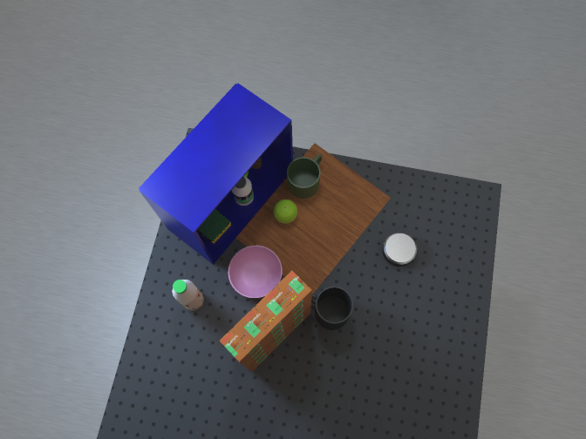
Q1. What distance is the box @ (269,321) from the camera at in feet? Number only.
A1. 3.7

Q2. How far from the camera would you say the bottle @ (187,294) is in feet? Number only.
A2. 4.3

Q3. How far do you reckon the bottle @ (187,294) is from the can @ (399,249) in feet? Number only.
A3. 1.8

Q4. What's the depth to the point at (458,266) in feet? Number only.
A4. 4.8

